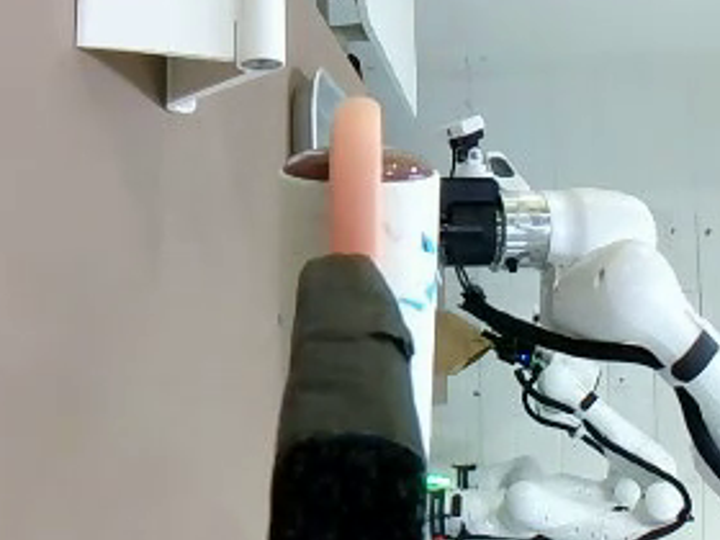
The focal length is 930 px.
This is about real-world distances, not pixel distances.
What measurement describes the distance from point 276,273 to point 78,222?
1.205ft

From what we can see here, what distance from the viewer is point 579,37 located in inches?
160.33

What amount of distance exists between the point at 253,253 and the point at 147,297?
21.9cm

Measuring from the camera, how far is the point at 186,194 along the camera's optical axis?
602 mm

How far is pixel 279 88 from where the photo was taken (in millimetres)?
838

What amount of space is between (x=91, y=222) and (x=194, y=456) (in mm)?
199

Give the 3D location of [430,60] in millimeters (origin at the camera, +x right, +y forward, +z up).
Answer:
(342, 4428, 1022)

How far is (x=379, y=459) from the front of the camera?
0.10 meters

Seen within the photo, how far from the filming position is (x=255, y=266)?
0.74 m

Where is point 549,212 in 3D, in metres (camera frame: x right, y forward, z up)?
(0.182, 0.884, 0.058)

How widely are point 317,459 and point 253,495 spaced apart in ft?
2.11

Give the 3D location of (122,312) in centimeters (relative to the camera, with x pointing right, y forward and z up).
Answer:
(-13.2, 50.2, -2.2)

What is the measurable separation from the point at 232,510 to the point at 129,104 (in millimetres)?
310

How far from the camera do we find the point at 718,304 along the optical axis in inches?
156.36

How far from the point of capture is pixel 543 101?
4.28 meters

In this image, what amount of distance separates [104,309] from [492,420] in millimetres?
3542

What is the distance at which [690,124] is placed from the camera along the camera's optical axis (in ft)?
13.53

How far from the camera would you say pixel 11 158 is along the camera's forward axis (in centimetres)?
39.1
